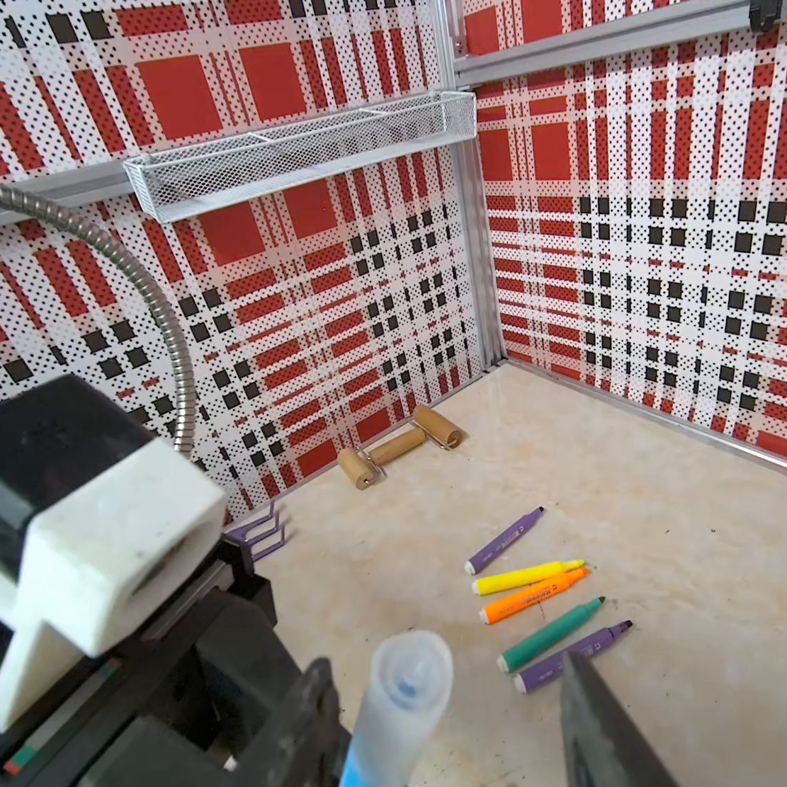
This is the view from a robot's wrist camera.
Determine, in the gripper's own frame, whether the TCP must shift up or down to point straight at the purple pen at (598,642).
down
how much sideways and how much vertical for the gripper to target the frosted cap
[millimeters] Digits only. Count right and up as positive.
-8, 14
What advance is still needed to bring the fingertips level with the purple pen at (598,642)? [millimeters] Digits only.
244
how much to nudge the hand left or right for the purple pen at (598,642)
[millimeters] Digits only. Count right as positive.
134
